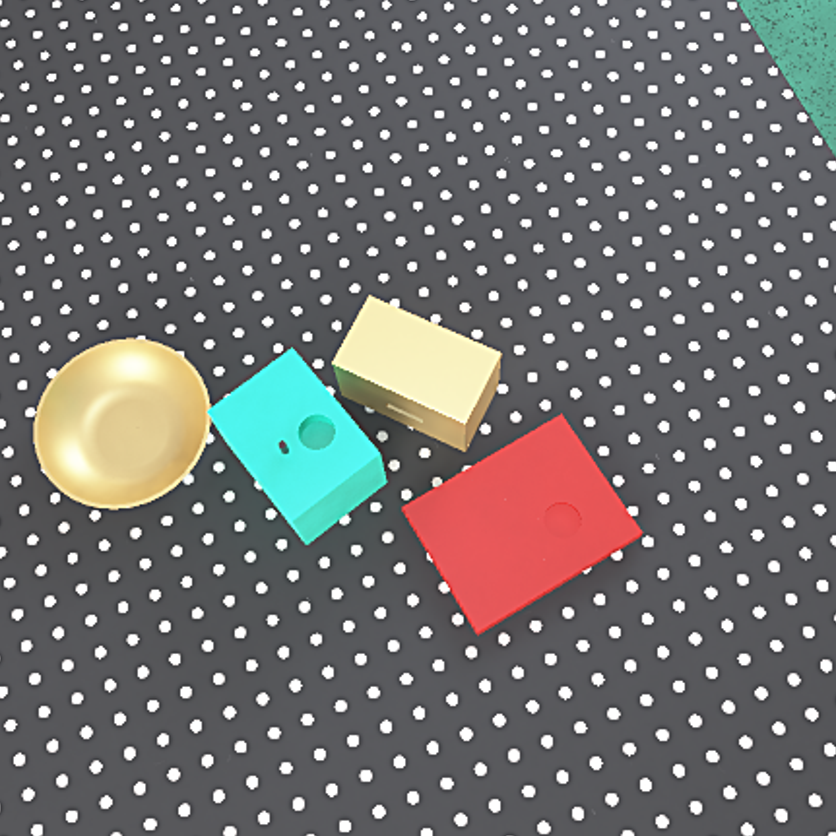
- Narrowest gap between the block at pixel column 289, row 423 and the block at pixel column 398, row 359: 0.016 m
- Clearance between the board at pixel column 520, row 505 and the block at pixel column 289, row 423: 0.025 m
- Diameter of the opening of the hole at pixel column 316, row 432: 0.026 m
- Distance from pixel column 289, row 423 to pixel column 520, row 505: 0.179 m
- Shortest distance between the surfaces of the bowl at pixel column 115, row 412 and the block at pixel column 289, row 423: 0.007 m
